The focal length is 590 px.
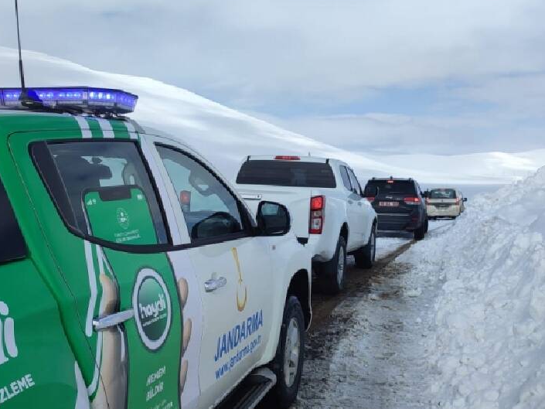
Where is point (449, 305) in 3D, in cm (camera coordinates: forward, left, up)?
(715, -217, -124)

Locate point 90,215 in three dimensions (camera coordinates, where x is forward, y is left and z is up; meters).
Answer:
(2.37, 0.72, -0.04)

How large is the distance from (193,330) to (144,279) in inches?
20.3

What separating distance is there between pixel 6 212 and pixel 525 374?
396 cm

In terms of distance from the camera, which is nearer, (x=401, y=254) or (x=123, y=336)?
(x=123, y=336)

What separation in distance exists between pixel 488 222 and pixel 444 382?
7.71 m

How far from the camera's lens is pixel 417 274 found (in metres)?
10.6

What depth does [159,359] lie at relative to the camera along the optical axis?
8.35 feet

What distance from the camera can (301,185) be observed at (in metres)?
9.40

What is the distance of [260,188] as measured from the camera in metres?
8.52

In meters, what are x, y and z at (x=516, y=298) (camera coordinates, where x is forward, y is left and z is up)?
(6.00, -2.53, -0.97)

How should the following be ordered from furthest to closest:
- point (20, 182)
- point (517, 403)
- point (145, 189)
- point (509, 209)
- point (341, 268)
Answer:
point (509, 209), point (341, 268), point (517, 403), point (145, 189), point (20, 182)

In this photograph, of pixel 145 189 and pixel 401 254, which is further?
pixel 401 254

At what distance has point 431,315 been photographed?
7.31 metres

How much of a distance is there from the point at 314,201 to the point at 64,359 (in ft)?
20.4

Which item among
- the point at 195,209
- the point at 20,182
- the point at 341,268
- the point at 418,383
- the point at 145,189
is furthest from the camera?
the point at 341,268

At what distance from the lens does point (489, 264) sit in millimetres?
8184

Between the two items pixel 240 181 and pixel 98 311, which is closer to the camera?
pixel 98 311

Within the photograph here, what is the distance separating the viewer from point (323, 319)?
7.29m

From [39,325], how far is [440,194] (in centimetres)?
2314

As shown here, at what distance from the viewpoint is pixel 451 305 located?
7.17 m

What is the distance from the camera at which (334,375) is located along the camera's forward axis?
210 inches

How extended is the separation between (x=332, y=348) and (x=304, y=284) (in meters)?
1.51
